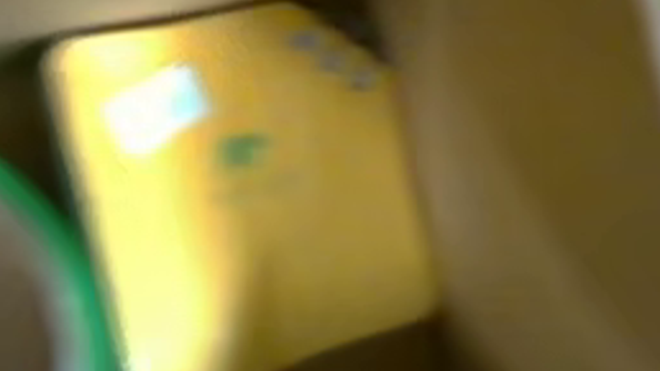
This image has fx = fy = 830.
(1) Let me check the distance from the surface at <190, 124> to the surface at <131, 101>. [centimeters]
Solution: 1.5 cm
(2) Work out how far the surface at <236, 336> is from the camera's viewpoint. [centimeters]
Solution: 18.5 cm
(3) distance the surface at <556, 333> and the surface at <236, 336>
[centimeters]
Solution: 6.8 cm
